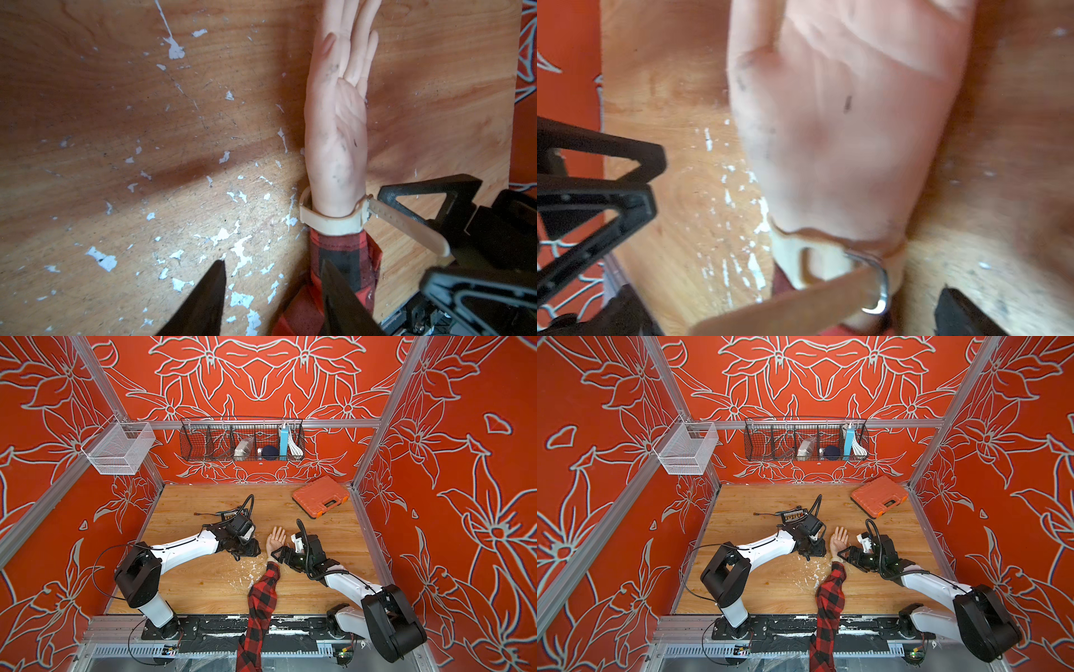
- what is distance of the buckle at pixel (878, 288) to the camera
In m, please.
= 0.120
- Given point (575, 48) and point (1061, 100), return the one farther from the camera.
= point (575, 48)
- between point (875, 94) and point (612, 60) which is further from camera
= point (612, 60)
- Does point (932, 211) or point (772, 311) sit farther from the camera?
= point (932, 211)
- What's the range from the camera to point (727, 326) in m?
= 0.085
